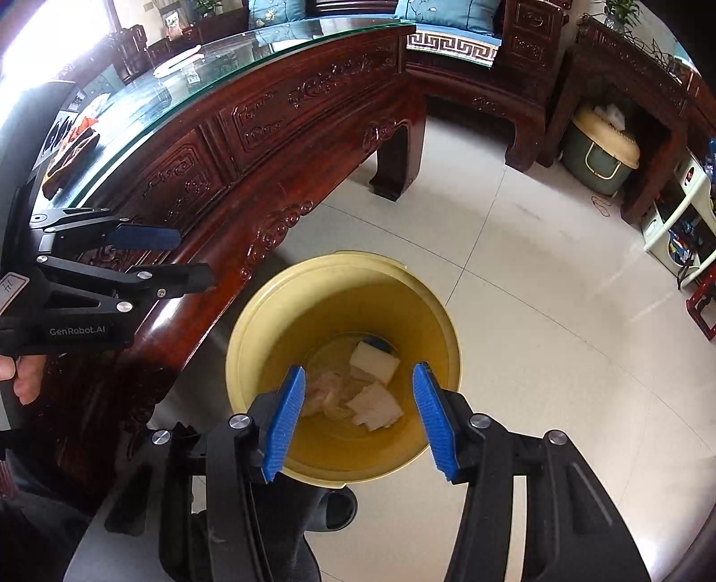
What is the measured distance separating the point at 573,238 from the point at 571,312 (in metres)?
0.284

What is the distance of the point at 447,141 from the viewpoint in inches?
34.91

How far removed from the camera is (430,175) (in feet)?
2.625

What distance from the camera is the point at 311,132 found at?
0.341 metres

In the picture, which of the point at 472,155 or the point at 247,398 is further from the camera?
the point at 472,155

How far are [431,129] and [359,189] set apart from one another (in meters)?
0.485

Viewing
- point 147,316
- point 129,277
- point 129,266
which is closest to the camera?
point 129,277

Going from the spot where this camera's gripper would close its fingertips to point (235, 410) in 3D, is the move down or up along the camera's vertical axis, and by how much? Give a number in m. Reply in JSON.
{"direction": "down", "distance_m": 0.090}

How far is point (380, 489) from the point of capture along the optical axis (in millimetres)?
460

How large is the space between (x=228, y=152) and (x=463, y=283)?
0.570 m

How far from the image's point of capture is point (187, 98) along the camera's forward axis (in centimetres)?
16.2

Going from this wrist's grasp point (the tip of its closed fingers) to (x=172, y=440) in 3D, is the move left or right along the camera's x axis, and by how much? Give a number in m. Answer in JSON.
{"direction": "left", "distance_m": 0.056}

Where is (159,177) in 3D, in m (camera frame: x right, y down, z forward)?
(-0.192, -0.120, 0.197)

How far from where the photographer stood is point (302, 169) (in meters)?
0.355

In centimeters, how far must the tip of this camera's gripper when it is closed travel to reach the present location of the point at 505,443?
7.9

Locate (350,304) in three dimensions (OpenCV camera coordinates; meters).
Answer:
(-0.011, 0.006, 0.468)

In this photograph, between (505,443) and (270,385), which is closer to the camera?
(505,443)

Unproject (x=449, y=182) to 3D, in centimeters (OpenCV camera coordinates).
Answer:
(29.7, -37.4, 78.4)

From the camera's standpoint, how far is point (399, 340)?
499 mm

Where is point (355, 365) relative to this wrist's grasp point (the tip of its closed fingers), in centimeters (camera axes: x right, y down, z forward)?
(-0.2, 8.4, 37.4)

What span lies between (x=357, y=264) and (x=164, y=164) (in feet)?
0.874

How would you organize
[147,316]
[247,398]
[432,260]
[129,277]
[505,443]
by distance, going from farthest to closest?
[432,260] → [247,398] → [147,316] → [129,277] → [505,443]

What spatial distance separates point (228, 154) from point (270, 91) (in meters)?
0.094

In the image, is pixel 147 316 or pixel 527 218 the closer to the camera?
pixel 147 316

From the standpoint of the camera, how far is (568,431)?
456mm

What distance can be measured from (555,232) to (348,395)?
785 millimetres

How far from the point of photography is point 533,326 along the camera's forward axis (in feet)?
1.887
